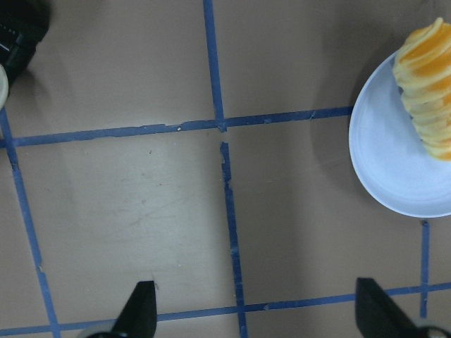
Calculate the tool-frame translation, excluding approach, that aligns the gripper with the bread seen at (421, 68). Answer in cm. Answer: Aligning the claw with the bread seen at (421, 68) in the gripper's frame takes 17.2 centimetres right and 13.7 centimetres up.
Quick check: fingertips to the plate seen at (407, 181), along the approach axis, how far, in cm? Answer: For the fingertips to be even with the plate seen at (407, 181), the arm must advance 23.5 centimetres.
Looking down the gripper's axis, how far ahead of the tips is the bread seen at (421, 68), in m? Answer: The axial distance from the jaws to the bread seen at (421, 68) is 0.169 metres.
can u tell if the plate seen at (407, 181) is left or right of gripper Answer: Relative to my fingers, the plate seen at (407, 181) is on my right.
